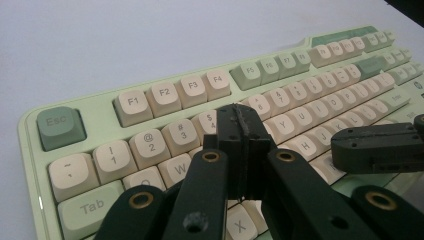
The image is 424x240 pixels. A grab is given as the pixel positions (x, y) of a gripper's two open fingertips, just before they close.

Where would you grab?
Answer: [[15, 140], [103, 118]]

